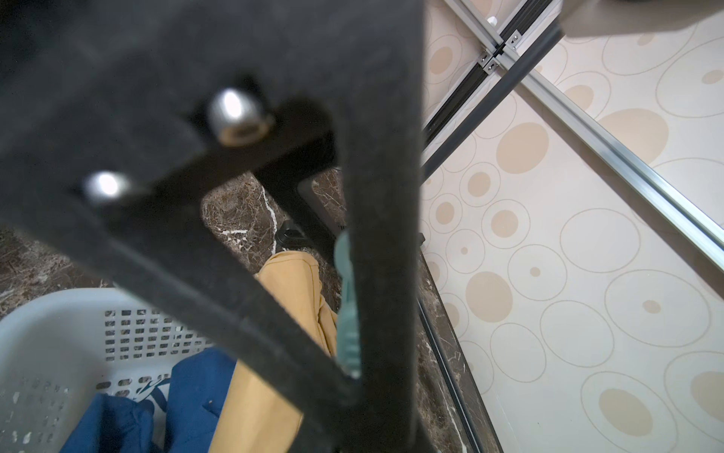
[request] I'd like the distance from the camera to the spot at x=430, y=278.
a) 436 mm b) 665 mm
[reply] b
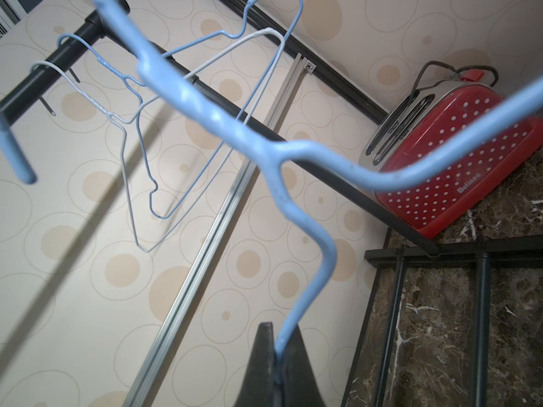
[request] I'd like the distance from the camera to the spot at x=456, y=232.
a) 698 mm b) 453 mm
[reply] b
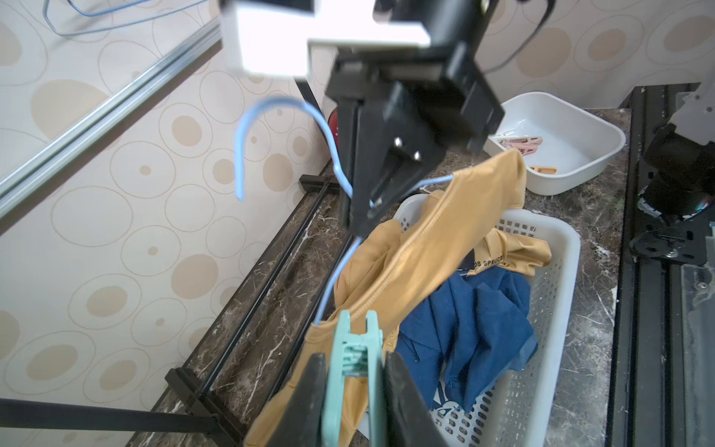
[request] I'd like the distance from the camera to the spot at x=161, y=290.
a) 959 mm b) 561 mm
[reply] b
